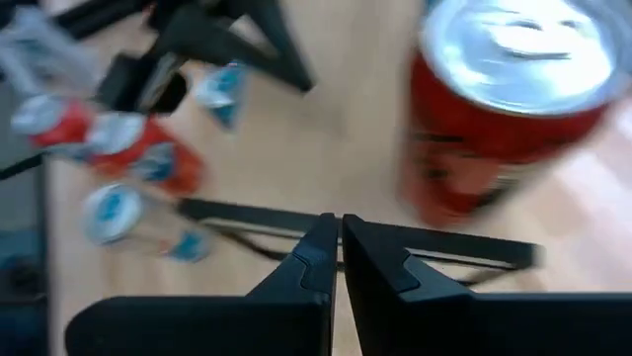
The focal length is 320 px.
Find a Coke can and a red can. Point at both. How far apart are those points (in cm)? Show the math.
Coke can: pixel (134, 147), depth ≈ 30.6 cm
Red can: pixel (51, 118), depth ≈ 34.0 cm
Difference in the image plane ≈ 11.5 cm
Depth difference = 34.0 − 30.6 = 3.4 cm
Straight-line distance = √(difference in the image plane² + depth difference²) = √(11.5² + 3.4²) = 12.0 cm
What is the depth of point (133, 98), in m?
0.205
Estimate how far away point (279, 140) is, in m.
0.240
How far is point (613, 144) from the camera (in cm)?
32.7
